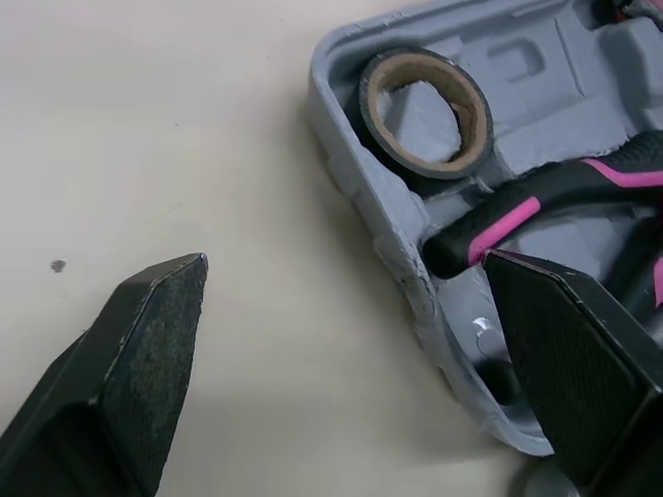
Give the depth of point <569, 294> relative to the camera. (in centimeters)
6.8 centimeters

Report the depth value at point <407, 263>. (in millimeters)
107 millimeters

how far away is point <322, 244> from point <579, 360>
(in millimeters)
77 millimeters

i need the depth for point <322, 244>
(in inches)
5.0 inches

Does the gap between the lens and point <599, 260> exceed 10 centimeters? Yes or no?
yes

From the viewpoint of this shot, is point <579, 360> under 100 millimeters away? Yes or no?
yes

